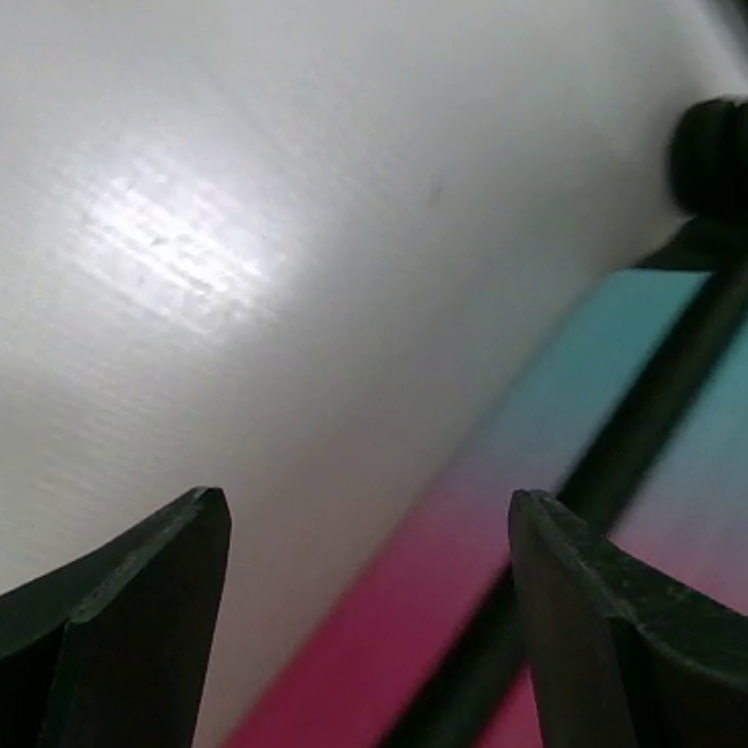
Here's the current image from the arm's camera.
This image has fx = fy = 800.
tool tip to the wheel near (742, 159) along axis (inches) = 8.0
lateral correction for the wheel near (742, 159) = right
